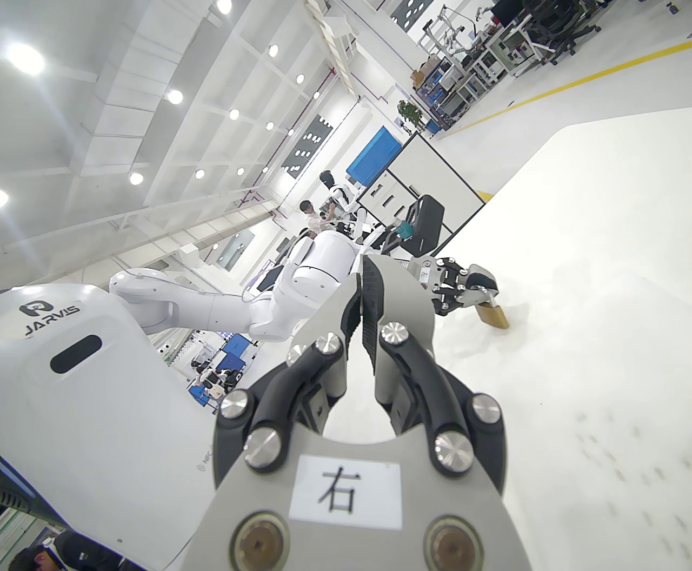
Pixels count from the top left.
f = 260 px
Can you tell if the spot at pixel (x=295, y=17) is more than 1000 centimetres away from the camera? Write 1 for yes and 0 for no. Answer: 0
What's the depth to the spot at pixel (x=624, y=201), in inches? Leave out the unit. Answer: 11.8
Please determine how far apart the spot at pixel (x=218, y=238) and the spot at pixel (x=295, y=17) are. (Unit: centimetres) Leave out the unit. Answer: 467.3
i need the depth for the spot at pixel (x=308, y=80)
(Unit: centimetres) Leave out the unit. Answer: 601.7
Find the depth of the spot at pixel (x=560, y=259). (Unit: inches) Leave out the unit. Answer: 13.2
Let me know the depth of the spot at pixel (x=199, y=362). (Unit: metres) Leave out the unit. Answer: 4.579
